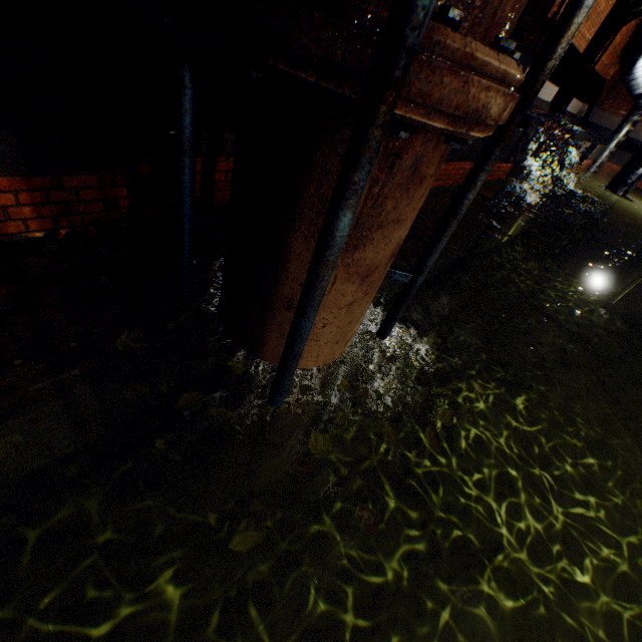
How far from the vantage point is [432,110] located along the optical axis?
1028 millimetres

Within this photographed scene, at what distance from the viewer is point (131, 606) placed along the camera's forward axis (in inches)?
150

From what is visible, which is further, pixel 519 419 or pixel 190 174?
pixel 519 419

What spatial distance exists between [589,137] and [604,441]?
16016 millimetres

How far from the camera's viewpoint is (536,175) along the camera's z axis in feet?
35.3

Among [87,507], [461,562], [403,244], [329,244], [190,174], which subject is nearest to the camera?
[329,244]

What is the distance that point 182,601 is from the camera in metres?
3.98

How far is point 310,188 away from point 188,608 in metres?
5.12

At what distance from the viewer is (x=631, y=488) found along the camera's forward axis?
24.7 ft

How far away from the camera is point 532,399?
875 cm

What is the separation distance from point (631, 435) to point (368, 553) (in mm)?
8739

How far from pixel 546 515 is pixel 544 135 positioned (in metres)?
10.1

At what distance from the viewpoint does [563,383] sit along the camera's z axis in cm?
999

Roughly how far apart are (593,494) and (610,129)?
905 inches

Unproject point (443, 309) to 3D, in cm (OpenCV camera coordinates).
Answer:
(382, -36, 997)

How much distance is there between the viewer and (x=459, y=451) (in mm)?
7078

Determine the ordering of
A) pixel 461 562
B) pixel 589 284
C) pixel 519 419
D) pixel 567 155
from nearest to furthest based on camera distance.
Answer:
pixel 461 562, pixel 519 419, pixel 567 155, pixel 589 284

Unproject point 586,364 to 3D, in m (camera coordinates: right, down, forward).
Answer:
(9.20, 1.51, 11.12)

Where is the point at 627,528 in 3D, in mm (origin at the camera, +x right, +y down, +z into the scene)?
(6407, 4331, 6711)

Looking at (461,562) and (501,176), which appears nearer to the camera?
(461,562)

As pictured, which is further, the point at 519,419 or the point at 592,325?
the point at 592,325

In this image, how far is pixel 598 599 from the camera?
5602 millimetres

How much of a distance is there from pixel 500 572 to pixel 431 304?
647 centimetres
